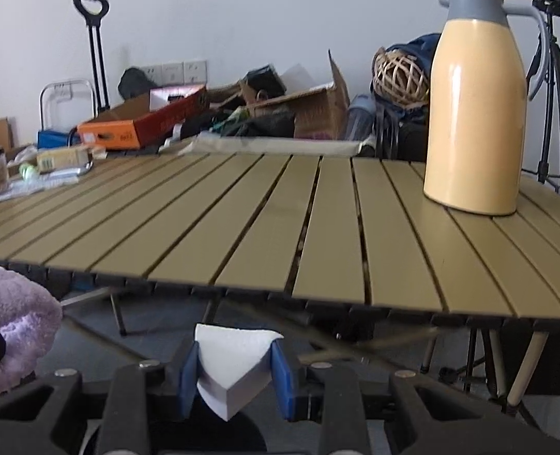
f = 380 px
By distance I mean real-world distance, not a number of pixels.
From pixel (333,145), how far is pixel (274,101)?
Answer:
Approximately 7.8 in
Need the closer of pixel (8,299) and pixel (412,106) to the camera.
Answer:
Pixel (8,299)
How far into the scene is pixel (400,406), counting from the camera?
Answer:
Approximately 2.9 in
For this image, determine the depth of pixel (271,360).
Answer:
Approximately 5.1 in
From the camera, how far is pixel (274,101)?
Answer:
Approximately 35.1 in
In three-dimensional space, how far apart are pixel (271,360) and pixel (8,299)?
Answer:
Approximately 6.1 in
